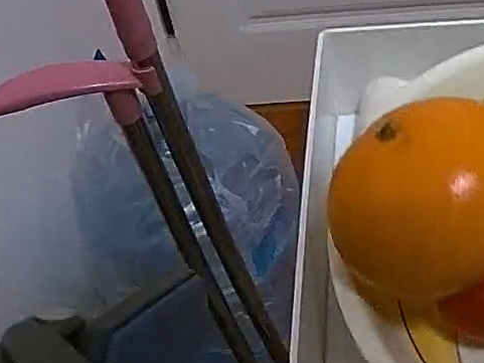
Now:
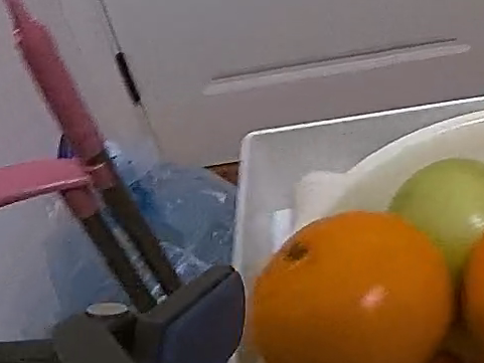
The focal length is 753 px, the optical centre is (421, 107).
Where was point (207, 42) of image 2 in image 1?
out of view
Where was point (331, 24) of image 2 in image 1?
out of view
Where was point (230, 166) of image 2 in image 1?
[258, 107]
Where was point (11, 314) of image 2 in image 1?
[28, 232]
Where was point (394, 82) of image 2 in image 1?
hidden
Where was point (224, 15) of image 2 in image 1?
out of view
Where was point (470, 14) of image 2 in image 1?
out of view
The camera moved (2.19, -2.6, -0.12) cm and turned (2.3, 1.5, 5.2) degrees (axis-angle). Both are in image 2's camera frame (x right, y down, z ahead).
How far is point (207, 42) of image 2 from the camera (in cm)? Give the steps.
In image 1: out of view, so can't triangulate
Depth by eye ≈ 129.1 cm
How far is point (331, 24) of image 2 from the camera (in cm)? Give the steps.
In image 1: out of view, so can't triangulate
Depth by eye ≈ 130.2 cm
